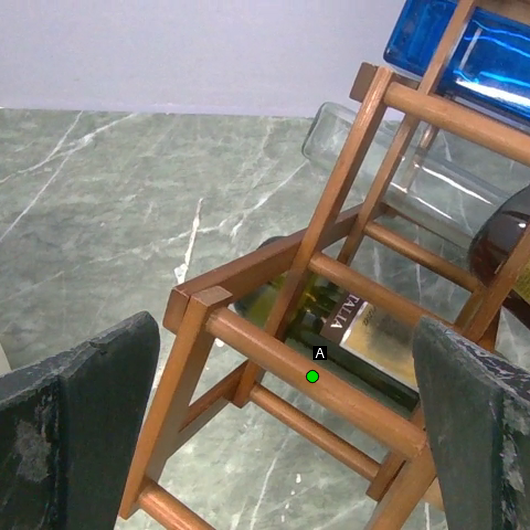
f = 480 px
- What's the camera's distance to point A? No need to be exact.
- Depth: 18 cm.
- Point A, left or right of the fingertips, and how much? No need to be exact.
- It's 1 cm to the right.
